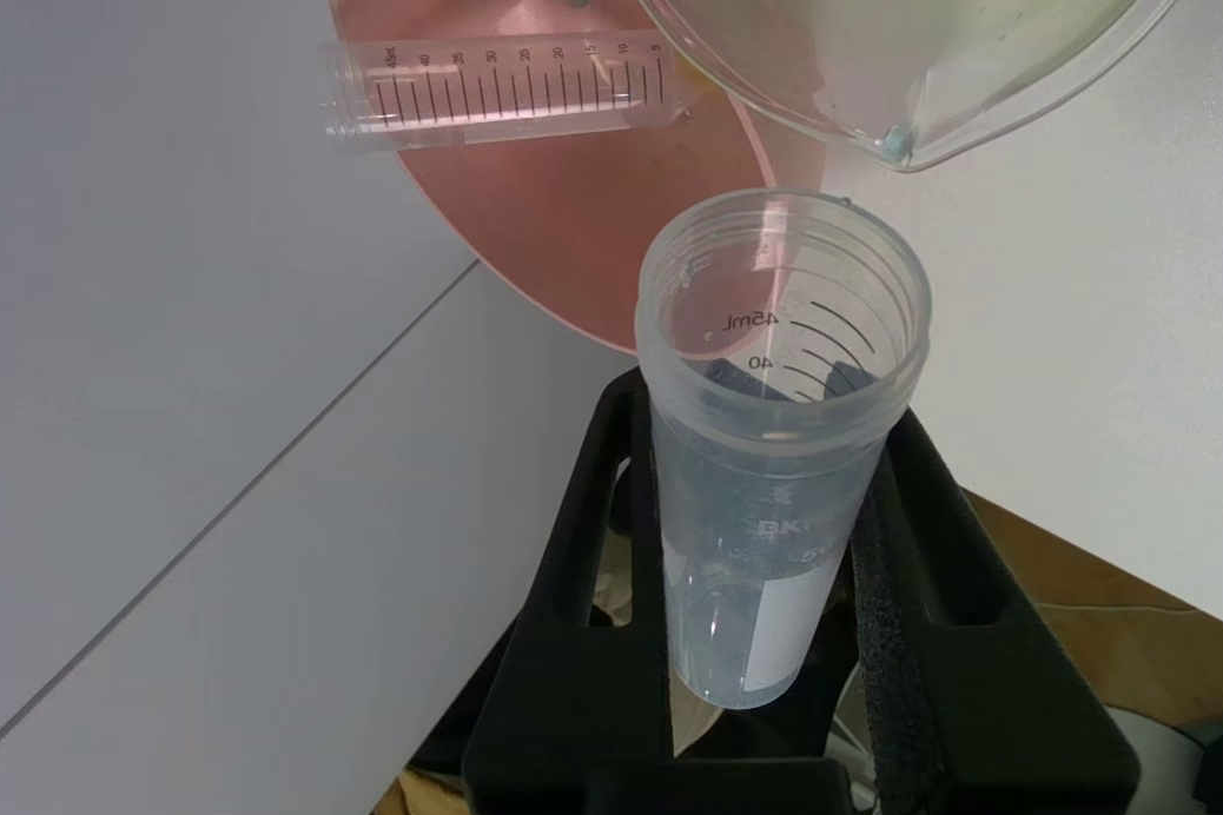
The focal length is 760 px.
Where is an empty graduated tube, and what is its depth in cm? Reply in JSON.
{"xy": [506, 93], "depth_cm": 21.8}
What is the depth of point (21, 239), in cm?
22.7
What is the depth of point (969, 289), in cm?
26.3
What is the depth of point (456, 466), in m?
0.503
